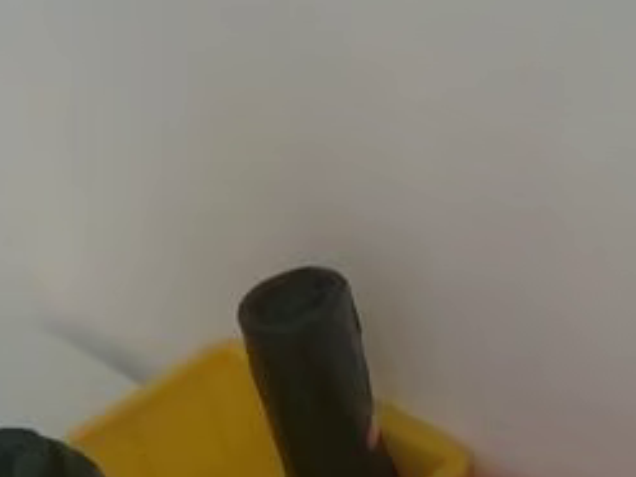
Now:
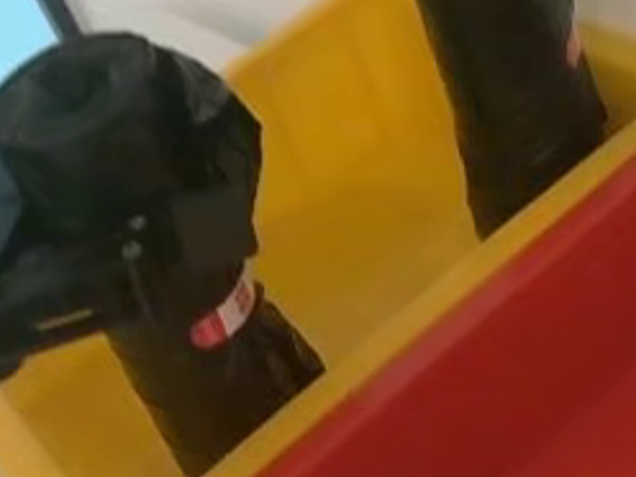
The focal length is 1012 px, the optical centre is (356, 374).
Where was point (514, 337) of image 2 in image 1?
out of view
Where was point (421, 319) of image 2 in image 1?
out of view
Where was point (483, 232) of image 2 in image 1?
out of view
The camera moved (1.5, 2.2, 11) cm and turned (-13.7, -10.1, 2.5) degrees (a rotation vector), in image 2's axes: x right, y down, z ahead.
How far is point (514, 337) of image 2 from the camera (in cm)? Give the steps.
Match in image 1: out of view, so can't triangulate
Depth by eye ≈ 29.6 cm
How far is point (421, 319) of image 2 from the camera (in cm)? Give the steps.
Match in image 1: out of view, so can't triangulate
Depth by eye ≈ 28.8 cm
